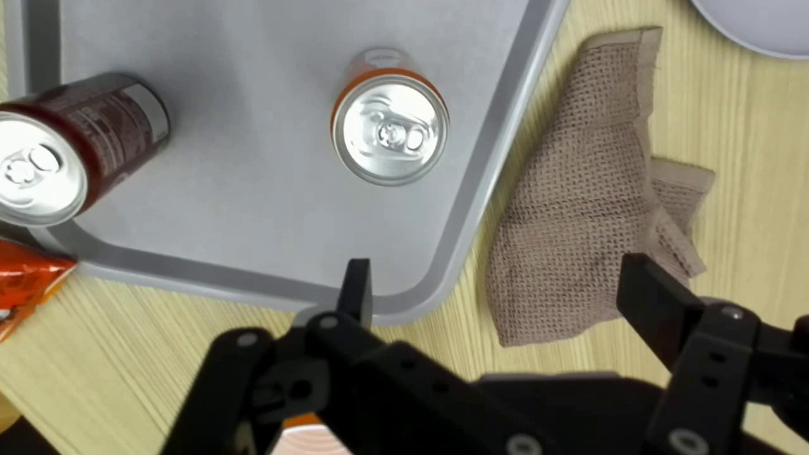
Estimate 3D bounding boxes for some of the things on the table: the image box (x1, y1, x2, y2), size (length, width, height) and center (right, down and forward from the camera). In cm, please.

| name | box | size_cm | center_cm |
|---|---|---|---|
| brown cloth | [487, 28, 714, 346] | [19.1, 17.8, 6.1] | [12.9, -2.4, 32.2] |

